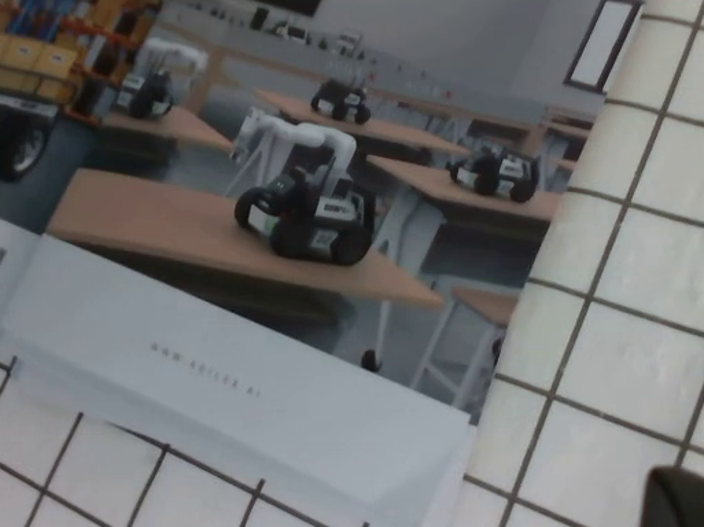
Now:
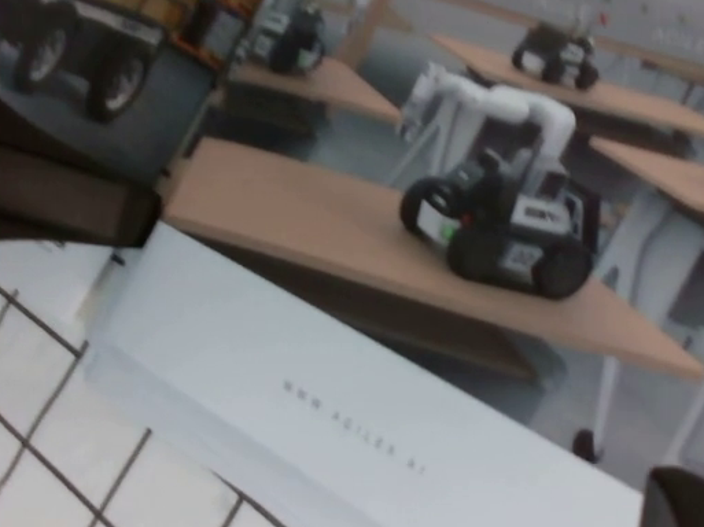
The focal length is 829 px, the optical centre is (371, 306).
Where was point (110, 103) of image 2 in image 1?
[18, 166]
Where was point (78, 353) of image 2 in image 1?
[8, 368]
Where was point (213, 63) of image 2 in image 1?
[98, 122]
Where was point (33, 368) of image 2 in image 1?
out of view
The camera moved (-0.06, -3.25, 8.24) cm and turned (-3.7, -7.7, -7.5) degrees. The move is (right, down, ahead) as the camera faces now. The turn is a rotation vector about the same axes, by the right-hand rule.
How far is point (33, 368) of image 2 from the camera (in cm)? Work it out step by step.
Match in image 1: out of view, so can't triangulate
Estimated depth ≈ 34.1 cm
